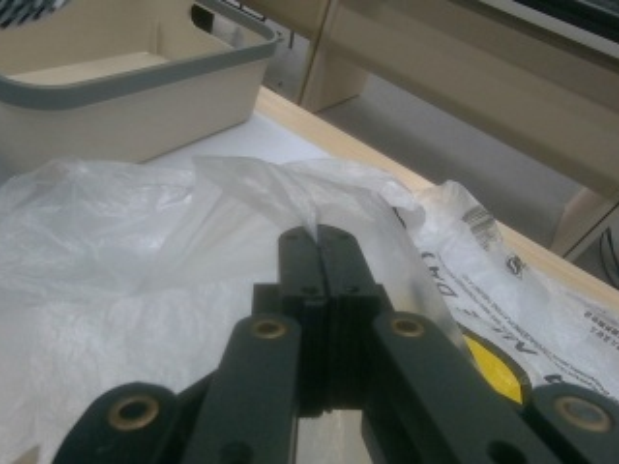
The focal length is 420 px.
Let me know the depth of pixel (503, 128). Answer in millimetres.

1509 millimetres

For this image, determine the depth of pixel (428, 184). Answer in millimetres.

494 millimetres

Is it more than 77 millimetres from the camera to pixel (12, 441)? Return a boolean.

true

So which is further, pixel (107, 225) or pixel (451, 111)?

pixel (451, 111)

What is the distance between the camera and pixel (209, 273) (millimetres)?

278 millimetres

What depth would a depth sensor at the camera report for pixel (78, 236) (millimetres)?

271 millimetres

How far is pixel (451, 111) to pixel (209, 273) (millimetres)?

1499 millimetres

